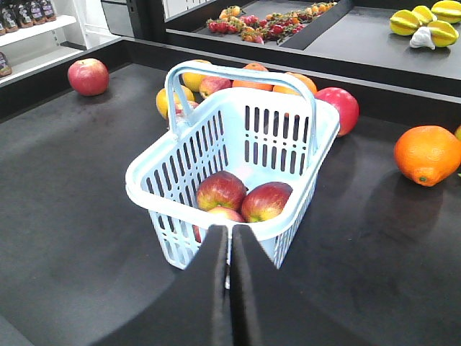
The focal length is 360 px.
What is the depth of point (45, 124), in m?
0.818
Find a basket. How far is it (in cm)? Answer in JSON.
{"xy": [239, 132], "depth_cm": 59.4}
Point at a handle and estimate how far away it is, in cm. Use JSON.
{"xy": [274, 78], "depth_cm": 35.7}
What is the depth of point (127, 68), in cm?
107.3
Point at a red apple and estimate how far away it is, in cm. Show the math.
Position in the image: (266, 201)
Endpoints: (244, 216), (289, 186)
Span in the image = √((289 − 244)² + (216 − 186)²) = 54 px
Actual span ≈ 7.6 cm
Depth = focal length × actual span / span in the image = 360 × 7.6 / 54 = 50.7 cm
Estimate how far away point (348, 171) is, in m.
0.629
